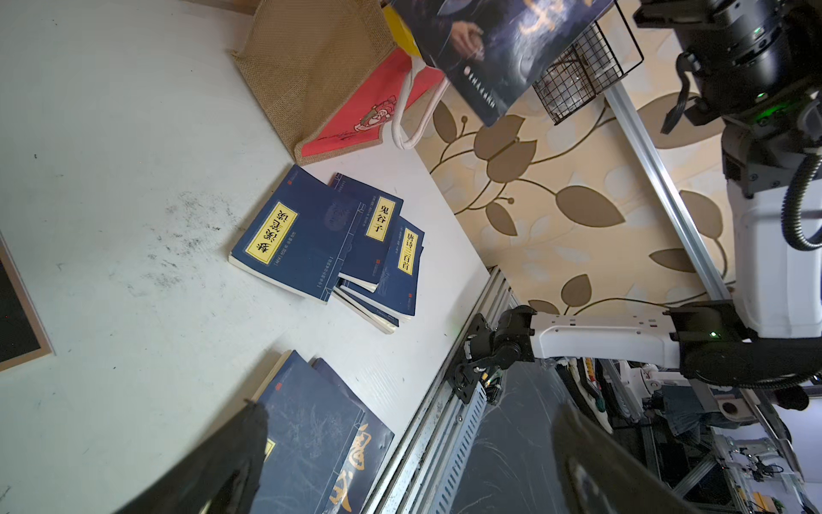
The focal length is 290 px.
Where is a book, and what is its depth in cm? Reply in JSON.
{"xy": [292, 249], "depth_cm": 38.8}
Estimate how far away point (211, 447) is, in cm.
7.2
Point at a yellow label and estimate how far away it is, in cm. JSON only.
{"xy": [272, 232], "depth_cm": 38.3}
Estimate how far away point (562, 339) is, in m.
0.475
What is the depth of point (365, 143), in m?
0.606
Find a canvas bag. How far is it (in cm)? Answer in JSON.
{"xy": [323, 65], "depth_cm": 39.6}
